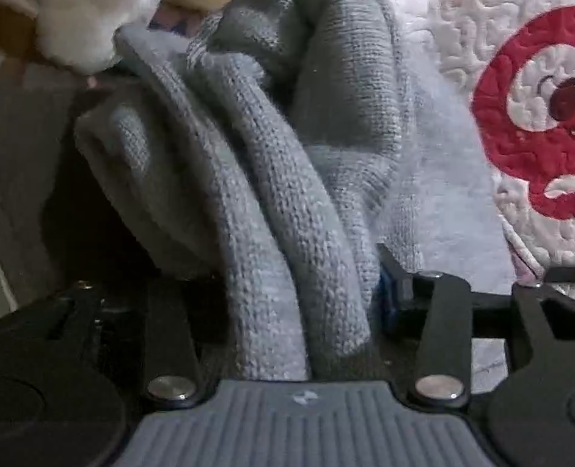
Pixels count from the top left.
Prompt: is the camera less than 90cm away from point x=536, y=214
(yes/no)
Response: Yes

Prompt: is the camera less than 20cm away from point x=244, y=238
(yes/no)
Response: Yes

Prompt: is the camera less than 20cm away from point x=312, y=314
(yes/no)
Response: Yes

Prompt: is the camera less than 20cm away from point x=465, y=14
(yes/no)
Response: No

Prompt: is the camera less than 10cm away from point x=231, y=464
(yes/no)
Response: Yes

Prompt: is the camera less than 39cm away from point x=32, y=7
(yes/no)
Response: Yes

